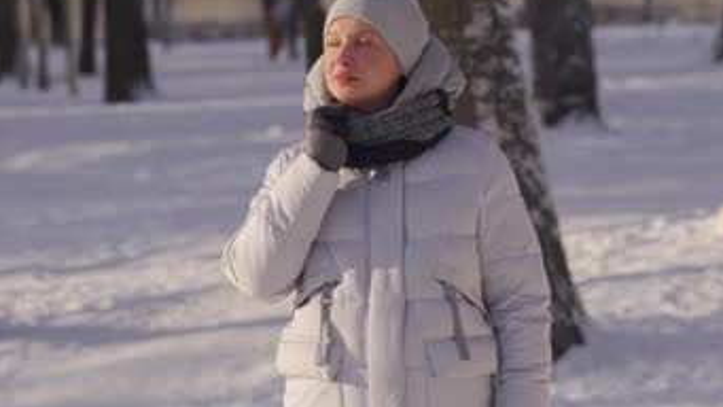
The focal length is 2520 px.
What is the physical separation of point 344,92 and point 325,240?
0.28 m

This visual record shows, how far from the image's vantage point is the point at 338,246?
15.6 ft

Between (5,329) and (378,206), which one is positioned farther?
(5,329)

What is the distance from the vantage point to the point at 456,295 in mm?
4741

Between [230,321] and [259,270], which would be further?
[230,321]

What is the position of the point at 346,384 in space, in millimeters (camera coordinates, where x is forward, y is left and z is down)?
(4722, 28, 340)

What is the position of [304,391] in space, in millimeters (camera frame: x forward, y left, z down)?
(4782, 109, 357)

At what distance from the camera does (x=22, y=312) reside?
1288cm

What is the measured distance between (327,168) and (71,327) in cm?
792

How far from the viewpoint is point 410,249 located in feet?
15.5

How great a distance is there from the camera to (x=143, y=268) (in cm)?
1416

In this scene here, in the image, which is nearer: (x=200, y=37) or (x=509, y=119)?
(x=509, y=119)

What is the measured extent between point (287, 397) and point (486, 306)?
0.43 meters

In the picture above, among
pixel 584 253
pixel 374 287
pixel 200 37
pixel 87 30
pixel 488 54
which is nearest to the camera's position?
pixel 374 287

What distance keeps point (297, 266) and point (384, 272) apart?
171 mm

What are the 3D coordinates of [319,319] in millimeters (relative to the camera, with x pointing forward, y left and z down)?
(4761, 80, 219)

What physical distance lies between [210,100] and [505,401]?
21.2m

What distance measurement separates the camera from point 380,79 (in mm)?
4751

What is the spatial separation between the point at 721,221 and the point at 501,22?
3.03m

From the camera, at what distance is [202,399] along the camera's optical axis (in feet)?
35.6

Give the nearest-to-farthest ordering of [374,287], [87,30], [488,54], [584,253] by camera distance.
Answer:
[374,287] < [488,54] < [584,253] < [87,30]

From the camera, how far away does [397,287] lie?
470 cm

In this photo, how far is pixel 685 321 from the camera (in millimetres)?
11834
